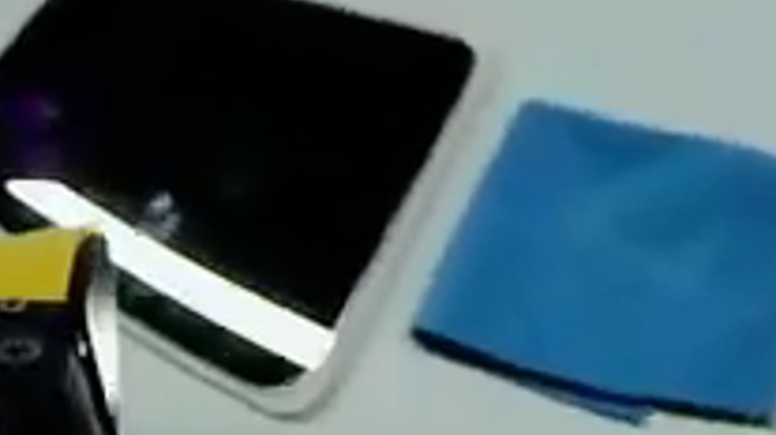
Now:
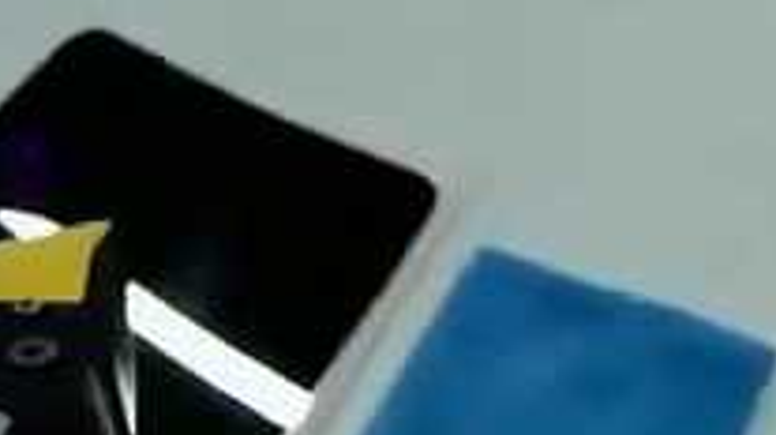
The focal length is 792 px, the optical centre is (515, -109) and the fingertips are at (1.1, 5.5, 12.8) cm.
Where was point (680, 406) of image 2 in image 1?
[742, 241]
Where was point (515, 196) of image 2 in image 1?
[551, 54]
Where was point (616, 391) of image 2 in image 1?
[676, 232]
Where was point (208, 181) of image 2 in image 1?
[239, 76]
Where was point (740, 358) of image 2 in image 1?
out of view
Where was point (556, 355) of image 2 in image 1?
[611, 202]
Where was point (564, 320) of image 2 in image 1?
[615, 166]
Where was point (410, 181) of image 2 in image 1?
[447, 47]
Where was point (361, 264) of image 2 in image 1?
[402, 139]
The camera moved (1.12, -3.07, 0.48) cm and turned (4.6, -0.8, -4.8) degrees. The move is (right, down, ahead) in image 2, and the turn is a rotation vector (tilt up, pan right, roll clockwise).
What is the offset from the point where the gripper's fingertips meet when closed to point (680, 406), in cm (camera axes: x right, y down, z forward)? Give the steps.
In image 1: (742, 241)
Lens distortion: too large to triangulate
Depth by eye ≈ 20.8 cm
Right of the camera ≈ 5.2 cm
Down from the camera ≈ 16.3 cm
From the fingertips = (right, down, depth) - fingertips = (5.2, 16.3, 20.8) - (1.1, 5.5, 12.8) = (4.1, 10.8, 8.0) cm
Would the fingertips close on that exact spot? no
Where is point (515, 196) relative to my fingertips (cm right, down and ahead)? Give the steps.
In image 1: (551, 54)
Lens distortion: too large to triangulate
Depth by eye ≈ 29.9 cm
Right of the camera ≈ 0.0 cm
Down from the camera ≈ 12.2 cm
From the fingertips = (right, down, depth) - fingertips = (0.0, 12.2, 29.9) - (1.1, 5.5, 12.8) = (-1.1, 6.7, 17.1) cm
Would the fingertips close on that exact spot? no
